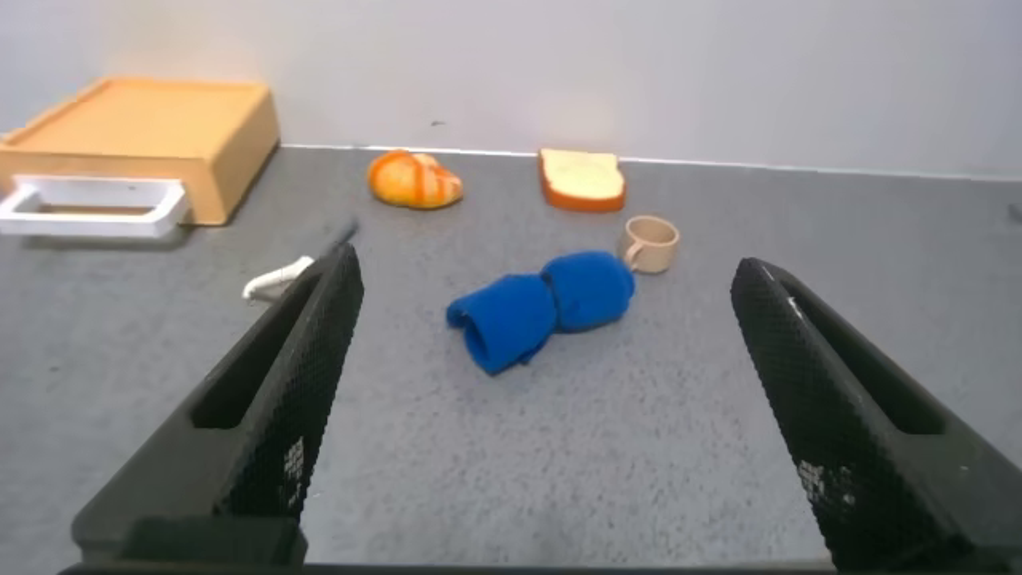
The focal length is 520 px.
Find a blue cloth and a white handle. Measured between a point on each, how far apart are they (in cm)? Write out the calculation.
Blue cloth: at (505, 313), depth ≈ 39.3 cm
White handle: at (75, 192), depth ≈ 49.0 cm
Offset across the image ≈ 42.6 cm
Depth offset = 49.0 - 39.3 = 9.7 cm
Distance = √(offset across the image² + depth offset²) = √(42.6² + 9.7²) = 43.7 cm
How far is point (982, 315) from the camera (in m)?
0.509
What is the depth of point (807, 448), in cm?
9.2
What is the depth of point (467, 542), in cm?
30.3
